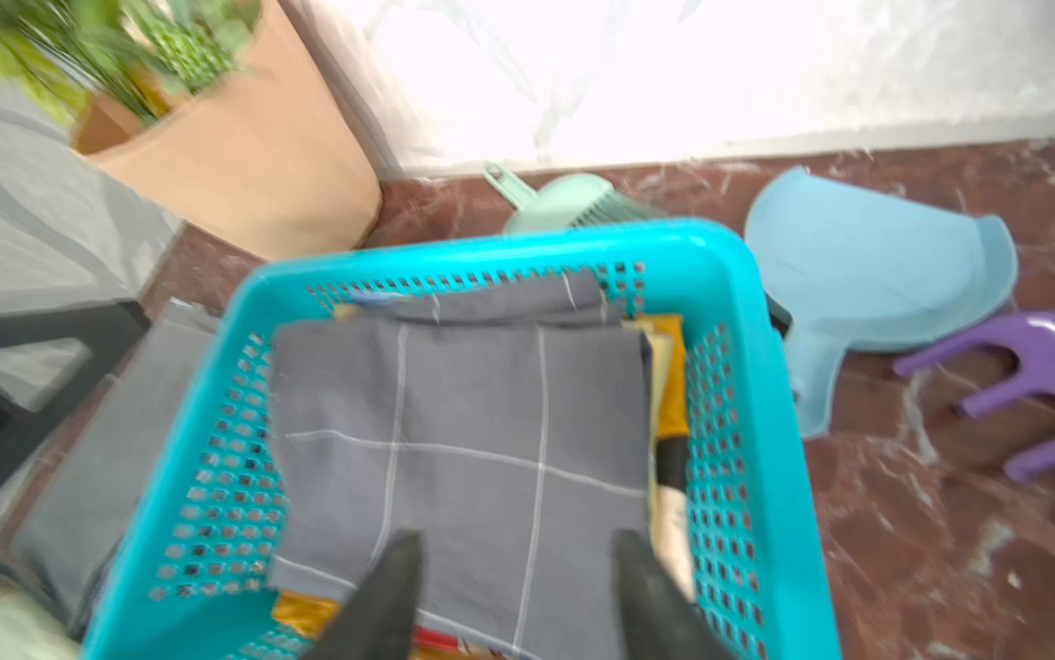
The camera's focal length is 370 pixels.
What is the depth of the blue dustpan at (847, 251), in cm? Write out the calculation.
Real size ~ 15.3 cm
Opposite edges: (789, 170), (916, 348)
Apparent size = sqrt((916 - 789)**2 + (348 - 170)**2) = 219 px
Distance = focal length * real size / apparent size = 370 * 15.3 / 219 = 25.8 cm
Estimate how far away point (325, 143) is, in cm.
35.3
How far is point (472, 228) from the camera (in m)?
0.400
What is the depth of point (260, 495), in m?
0.290
